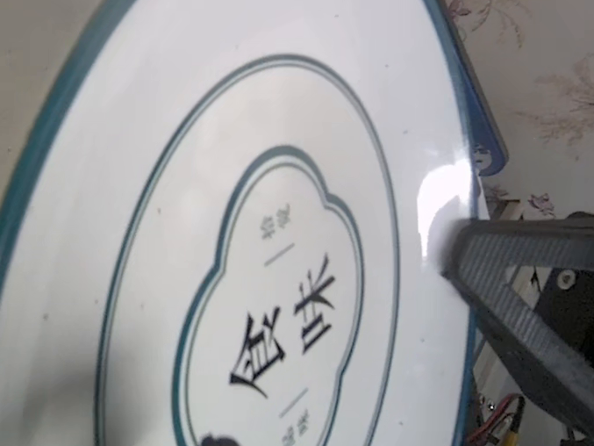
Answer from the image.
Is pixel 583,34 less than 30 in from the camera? yes
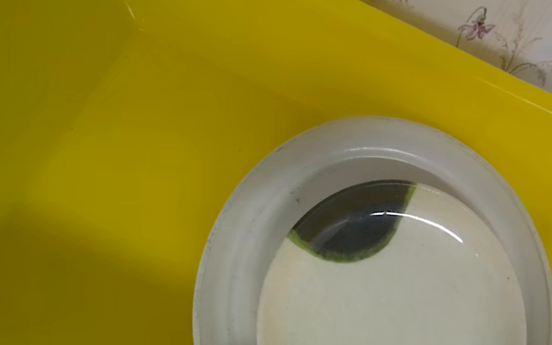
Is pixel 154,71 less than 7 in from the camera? no
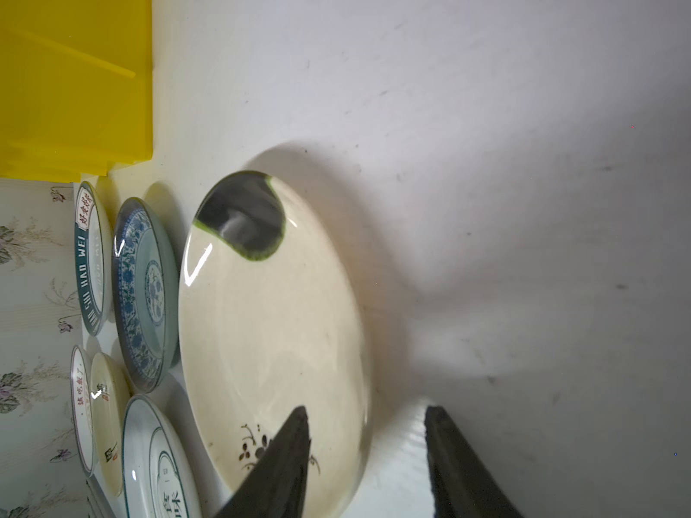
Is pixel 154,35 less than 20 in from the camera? yes
